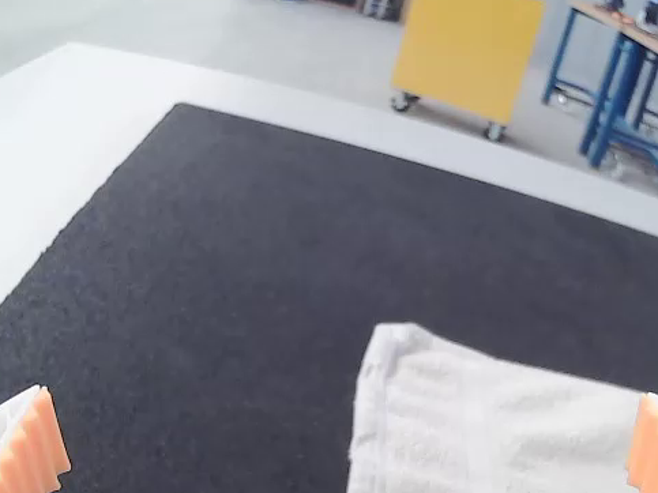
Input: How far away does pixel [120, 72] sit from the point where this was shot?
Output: 93.4 cm
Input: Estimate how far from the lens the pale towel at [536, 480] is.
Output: 41.6 cm
